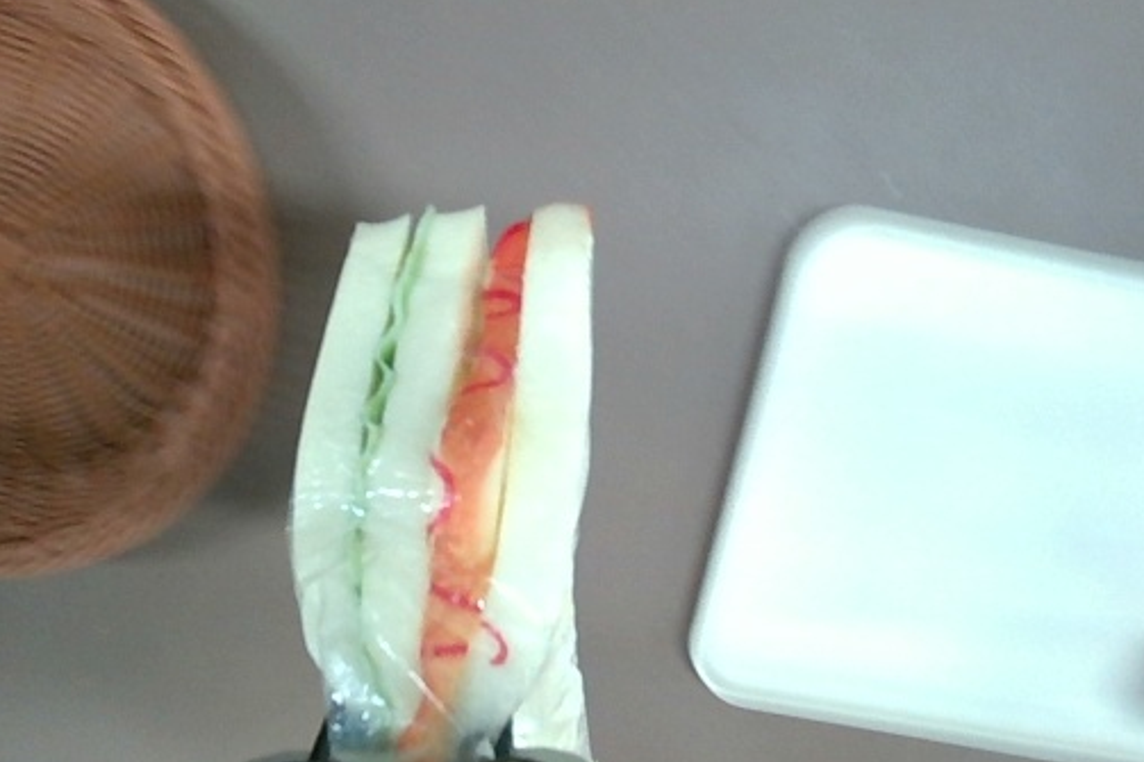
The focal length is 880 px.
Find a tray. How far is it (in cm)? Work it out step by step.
Position in the image: (999, 478)
Endpoints: (974, 746), (1061, 251)
Span in pixels = sqrt((1061 - 974)^2 + (746 - 251)^2) = 503 px
Physical span ≈ 27.5 cm
Distance from the camera = focal length * physical span / span in pixels = 880 * 27.5 / 503 = 48.1 cm
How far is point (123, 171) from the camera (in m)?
0.40
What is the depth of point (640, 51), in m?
0.41
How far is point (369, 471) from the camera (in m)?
0.13
